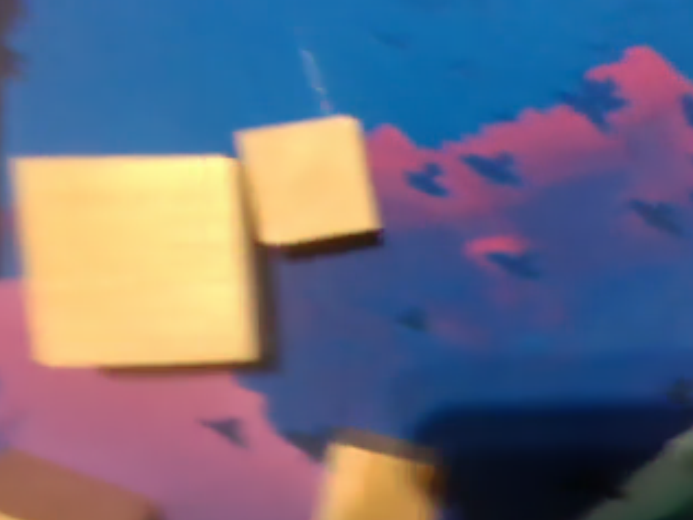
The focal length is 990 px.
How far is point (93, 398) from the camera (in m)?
0.287
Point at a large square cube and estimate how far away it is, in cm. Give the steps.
Position in the image: (137, 244)
Edges: (25, 264), (255, 258)
Span in the image = sqrt((255 - 25)^2 + (264 - 258)^2) = 230 px
Real span ≈ 5.4 cm
Depth = focal length * real span / span in the image = 990 * 5.4 / 230 = 23.2 cm
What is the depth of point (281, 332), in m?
0.288
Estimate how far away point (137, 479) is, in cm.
29.1
